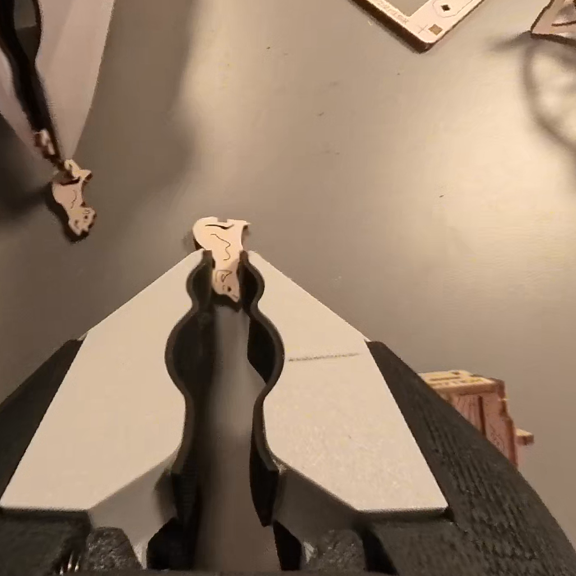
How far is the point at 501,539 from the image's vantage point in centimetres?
6.4

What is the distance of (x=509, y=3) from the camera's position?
20.4 centimetres

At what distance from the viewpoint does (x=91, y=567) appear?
0.176 feet

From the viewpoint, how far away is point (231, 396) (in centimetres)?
14.3

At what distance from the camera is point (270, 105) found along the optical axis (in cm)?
17.5

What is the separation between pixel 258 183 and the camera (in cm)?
16.6

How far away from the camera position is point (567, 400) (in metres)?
0.159

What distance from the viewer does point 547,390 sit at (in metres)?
0.159

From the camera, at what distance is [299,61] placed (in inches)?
7.20

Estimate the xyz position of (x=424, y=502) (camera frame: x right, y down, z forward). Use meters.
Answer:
(0.019, 0.031, 0.068)

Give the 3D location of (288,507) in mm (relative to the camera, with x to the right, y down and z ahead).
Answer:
(-1, 35, 72)
